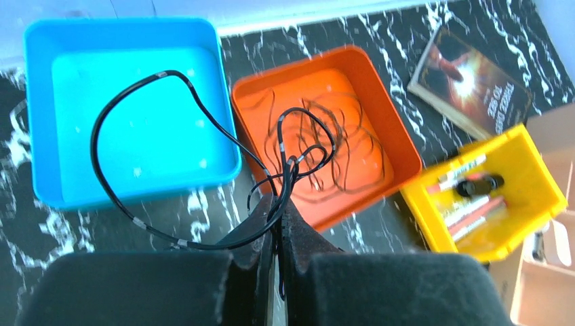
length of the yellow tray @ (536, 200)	19 centimeters.
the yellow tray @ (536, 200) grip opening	12 centimeters.
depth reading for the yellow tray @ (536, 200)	39 centimeters.
